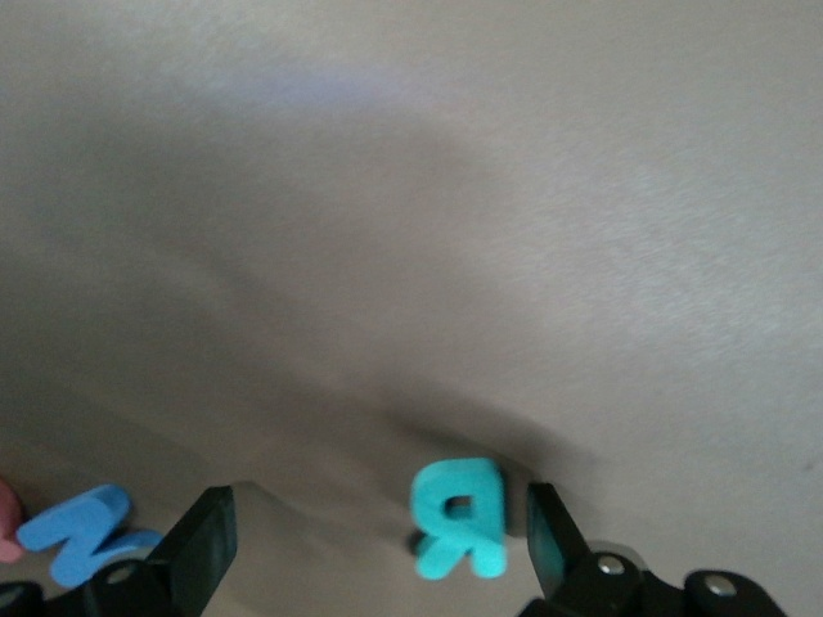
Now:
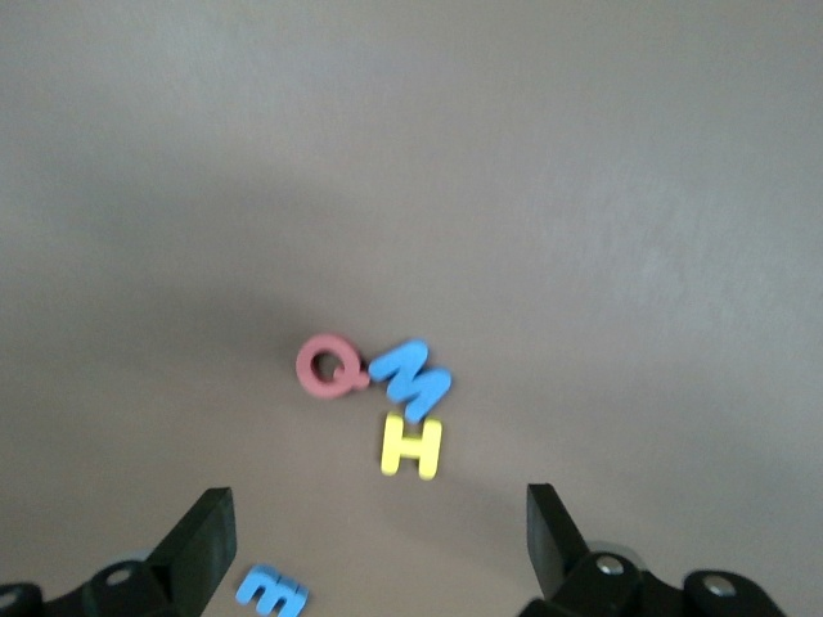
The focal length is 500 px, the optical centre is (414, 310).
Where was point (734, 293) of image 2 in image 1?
[654, 453]
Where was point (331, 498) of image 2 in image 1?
out of view
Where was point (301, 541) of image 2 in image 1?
out of view
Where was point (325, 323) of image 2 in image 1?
out of view
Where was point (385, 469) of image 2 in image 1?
out of view
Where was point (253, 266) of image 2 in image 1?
out of view
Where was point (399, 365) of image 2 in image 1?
[67, 532]
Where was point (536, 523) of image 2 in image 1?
on the gripper
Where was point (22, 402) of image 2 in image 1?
out of view
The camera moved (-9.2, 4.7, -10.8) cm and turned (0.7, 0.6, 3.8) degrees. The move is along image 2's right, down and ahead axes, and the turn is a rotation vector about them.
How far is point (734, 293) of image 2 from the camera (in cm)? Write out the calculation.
Same point in image 1: (654, 453)
Lens distortion: small
Without the rotation = (654, 453) rotated by (-0.7, -0.6, -3.8) degrees = (658, 443)
Parallax in y = 443 − 293 = 150 px
Pixels from centre = 443 − 310 = 133 px
Depth = (focal length × move down − pixels from centre × move ahead) / parallax = (500 × 4.7 − 133 × (-10.8)) / 150 = (2350 − (-1436.4)) / 150 = 3786.4 / 150 = 25.2 cm
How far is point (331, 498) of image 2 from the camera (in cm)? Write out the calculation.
Same point in image 1: out of view, so can't triangulate
Estimated depth ≈ 27.6 cm
